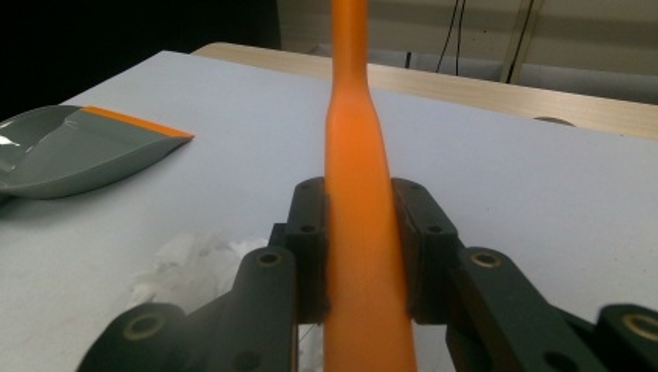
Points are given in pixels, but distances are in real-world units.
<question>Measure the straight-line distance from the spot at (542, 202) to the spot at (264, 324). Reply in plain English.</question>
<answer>Between the spot at (542, 202) and the spot at (264, 324), the distance is 24.9 cm.</answer>
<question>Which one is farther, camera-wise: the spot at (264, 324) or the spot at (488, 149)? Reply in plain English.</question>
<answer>Of the spot at (264, 324) and the spot at (488, 149), the more remote from the camera is the spot at (488, 149).</answer>
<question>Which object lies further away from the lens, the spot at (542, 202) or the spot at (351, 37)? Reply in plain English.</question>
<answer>Of the pair the spot at (542, 202) and the spot at (351, 37), the one farther out is the spot at (542, 202).</answer>
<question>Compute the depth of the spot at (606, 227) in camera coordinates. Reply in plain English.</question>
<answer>Seen from the camera, the spot at (606, 227) lies at a depth of 22.0 cm.</answer>
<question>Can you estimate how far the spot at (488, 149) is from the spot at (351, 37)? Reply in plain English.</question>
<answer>The real-world distance between the spot at (351, 37) and the spot at (488, 149) is approximately 23.1 cm.</answer>
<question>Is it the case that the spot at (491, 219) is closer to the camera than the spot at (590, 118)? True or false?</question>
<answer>true</answer>
